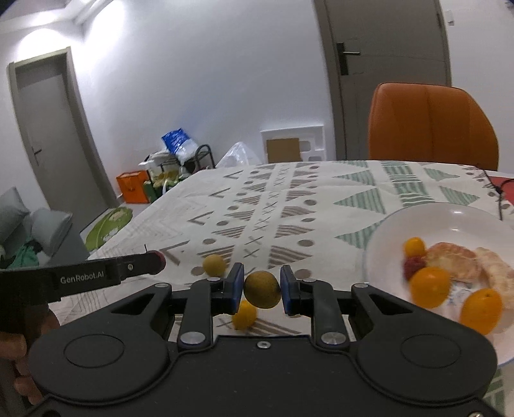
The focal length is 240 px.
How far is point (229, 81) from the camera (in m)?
1.57
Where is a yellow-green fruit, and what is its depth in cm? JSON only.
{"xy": [261, 288], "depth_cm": 11.5}
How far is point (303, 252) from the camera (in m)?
0.27
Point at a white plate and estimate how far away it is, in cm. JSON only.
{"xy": [397, 226], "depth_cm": 22.8}
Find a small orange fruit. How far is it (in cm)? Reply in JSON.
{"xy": [430, 284], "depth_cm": 15.6}
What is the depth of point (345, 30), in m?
1.15
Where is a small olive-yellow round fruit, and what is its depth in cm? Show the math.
Pixel: (215, 265)
Edge pixels: (202, 265), (226, 265)
Size in the image = 226 − 202 = 24 px
Actual size ≈ 2.8 cm
Distance from the camera = focal length × actual size ÷ size in the image = 240 × 2.8 ÷ 24 = 28.0 cm
